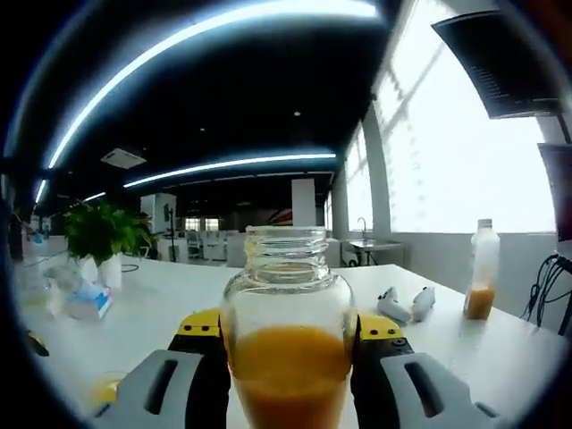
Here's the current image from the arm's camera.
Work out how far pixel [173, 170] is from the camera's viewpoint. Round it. 3.9 meters
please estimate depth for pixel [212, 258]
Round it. 4.2 meters
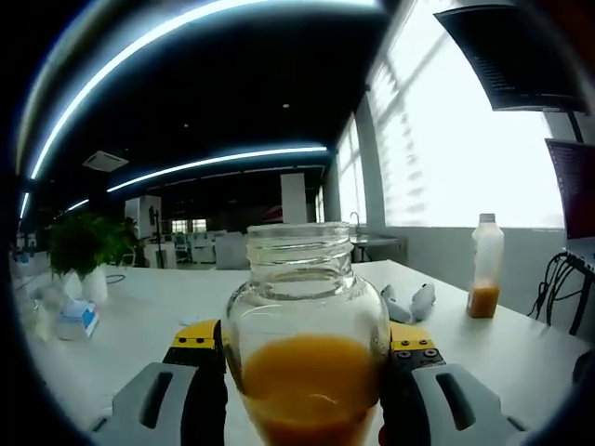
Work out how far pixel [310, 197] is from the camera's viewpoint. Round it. 5.1 meters
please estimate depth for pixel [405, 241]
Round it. 1.6 meters
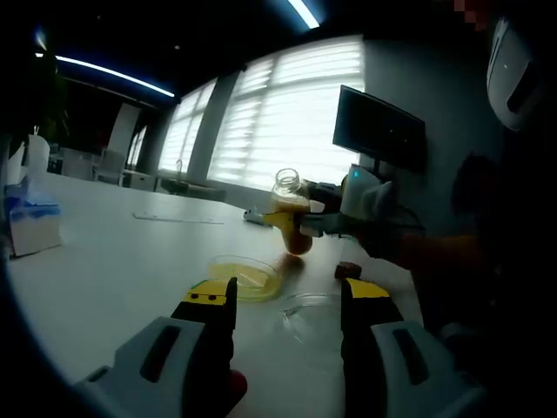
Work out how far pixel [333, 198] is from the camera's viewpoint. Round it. 0.3 meters
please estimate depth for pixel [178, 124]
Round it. 3.4 meters
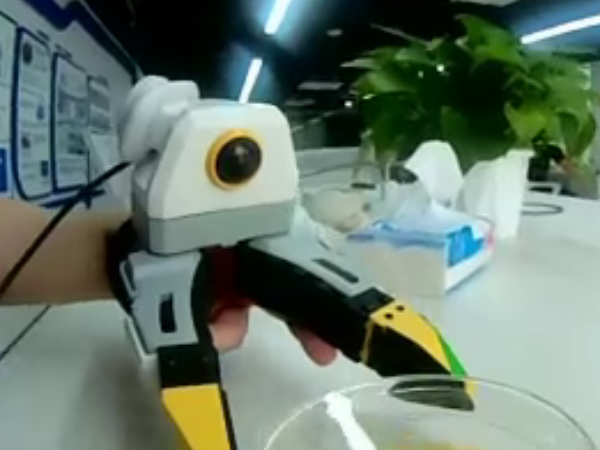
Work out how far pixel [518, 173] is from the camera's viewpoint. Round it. 0.6 meters
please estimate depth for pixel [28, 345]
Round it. 0.4 meters
